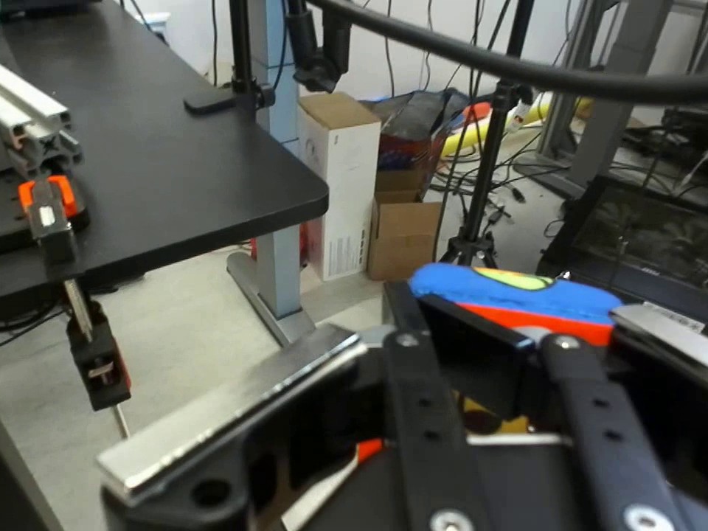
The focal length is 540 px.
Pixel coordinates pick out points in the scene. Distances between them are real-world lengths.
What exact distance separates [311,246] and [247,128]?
113.8cm

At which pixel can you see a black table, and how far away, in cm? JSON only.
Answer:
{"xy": [181, 163], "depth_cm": 44.8}

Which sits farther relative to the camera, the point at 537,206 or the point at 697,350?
the point at 537,206

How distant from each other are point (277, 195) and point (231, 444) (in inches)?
13.08

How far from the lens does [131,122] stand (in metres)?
0.51

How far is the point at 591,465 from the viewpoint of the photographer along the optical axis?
80mm

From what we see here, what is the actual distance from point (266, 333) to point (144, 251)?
3.728 ft

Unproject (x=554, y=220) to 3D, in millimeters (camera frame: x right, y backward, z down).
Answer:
(633, -1738, -144)

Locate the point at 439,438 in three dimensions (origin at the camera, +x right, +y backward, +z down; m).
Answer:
(0.013, -0.084, 0.027)

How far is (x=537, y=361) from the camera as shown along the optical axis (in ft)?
0.40

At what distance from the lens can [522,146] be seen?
212.5 centimetres

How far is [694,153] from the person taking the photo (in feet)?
6.13

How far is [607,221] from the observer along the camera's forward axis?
128.4 centimetres

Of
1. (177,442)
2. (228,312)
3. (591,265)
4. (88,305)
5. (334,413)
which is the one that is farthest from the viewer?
(228,312)

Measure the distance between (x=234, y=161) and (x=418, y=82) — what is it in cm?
162.6

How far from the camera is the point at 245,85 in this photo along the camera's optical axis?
1.826 ft

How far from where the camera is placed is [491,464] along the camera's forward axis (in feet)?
0.29

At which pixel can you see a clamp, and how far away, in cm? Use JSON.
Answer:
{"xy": [57, 228], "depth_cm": 31.0}

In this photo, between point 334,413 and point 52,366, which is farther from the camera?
point 52,366
